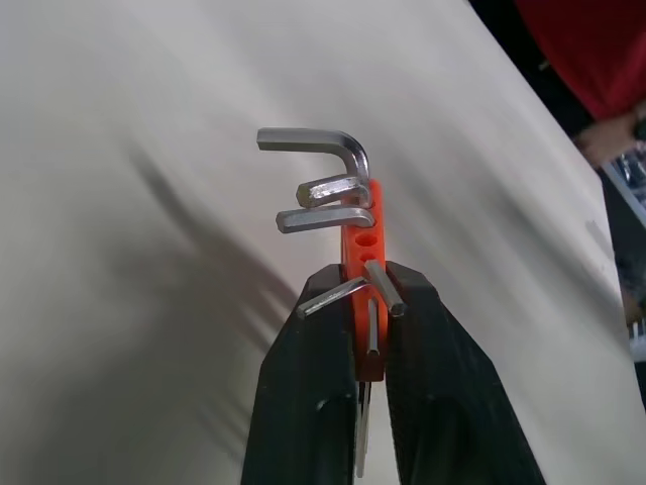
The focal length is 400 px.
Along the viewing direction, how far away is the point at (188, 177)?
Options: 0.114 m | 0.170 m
0.114 m
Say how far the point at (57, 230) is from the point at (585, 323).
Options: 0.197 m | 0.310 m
0.310 m
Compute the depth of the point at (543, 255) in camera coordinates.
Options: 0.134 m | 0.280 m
0.280 m
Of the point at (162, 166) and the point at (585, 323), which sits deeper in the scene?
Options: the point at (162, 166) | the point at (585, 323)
the point at (585, 323)
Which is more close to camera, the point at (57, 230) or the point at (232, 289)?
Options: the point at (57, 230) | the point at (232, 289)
the point at (57, 230)
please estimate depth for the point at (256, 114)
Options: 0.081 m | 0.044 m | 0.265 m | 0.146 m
0.146 m
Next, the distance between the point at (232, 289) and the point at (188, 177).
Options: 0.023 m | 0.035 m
0.035 m
